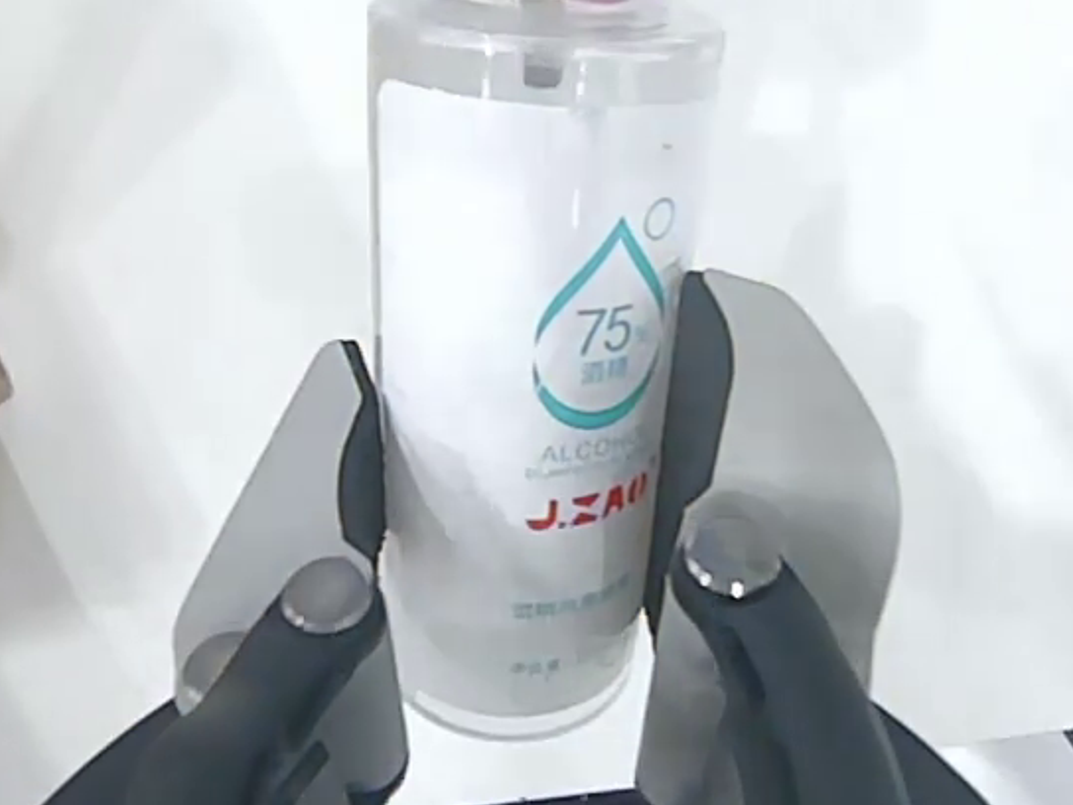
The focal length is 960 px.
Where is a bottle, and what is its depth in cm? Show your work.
Location: (539, 93)
Endpoints: (371, 101), (713, 101)
Size in pixels = 713 − 371 = 342 px
True size ≈ 3.4 cm
Distance = focal length × true size ÷ size in pixels = 960 × 3.4 ÷ 342 = 9.5 cm
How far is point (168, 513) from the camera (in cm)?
32.8
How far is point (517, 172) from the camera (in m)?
0.090
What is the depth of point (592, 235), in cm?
9.3
